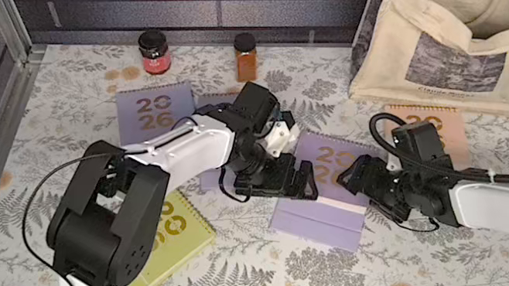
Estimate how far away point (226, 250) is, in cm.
93.9
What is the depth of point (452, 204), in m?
0.711
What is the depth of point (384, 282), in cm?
90.3
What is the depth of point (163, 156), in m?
0.610
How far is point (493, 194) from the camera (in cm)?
64.0
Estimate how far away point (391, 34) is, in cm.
102.7
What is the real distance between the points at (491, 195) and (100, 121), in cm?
74.9
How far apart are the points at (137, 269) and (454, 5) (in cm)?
85.4
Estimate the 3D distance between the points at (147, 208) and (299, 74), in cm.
68.9
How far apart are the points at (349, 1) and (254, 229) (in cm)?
52.9
